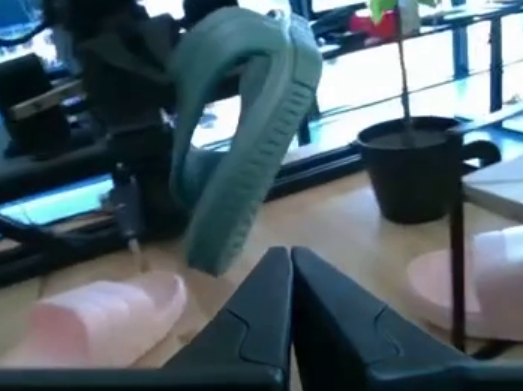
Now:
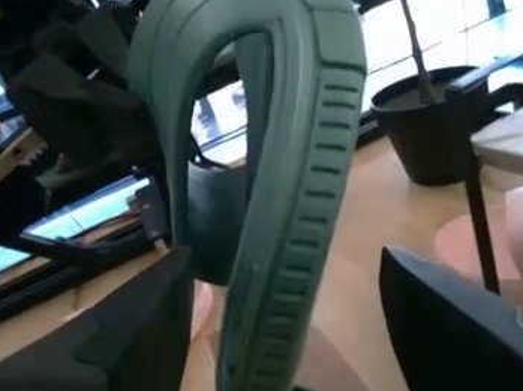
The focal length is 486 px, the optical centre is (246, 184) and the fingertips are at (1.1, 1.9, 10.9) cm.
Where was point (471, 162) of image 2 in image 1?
[458, 200]
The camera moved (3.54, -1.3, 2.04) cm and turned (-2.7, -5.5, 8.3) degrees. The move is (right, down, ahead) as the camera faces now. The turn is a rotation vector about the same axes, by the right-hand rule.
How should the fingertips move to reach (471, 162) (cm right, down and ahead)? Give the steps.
Match in image 1: (458, 200)
Lens distortion: small
Without the rotation = (458, 200) rotated by (2.7, 5.5, -8.3) degrees = (515, 142)
Shift in x = 515 - 471 = 44 px
Pixels from centre = 515 - 246 = 269 px
Depth = (focal length · move right - pixels from centre · move ahead) / shift = (486 · 3.54 - 269 · 2.04) / 44 = (1720.44 - 548.76) / 44 = 1171.68 / 44 = 26.6 cm
Right of the camera = (x - centre x) · depth / focal length = (471 - 246) · 26.6 / 486 = 12.3 cm
Down from the camera = (y - centre y) · depth / focal length = (162 - 184) · 26.6 / 486 = -1.2 cm
Offset = (right, down, depth) - fingertips = (12.3, -1.2, 26.6) - (1.1, 1.9, 10.9) = (11.2, -3.1, 15.7) cm
Would closing now pinch that exact spot? no
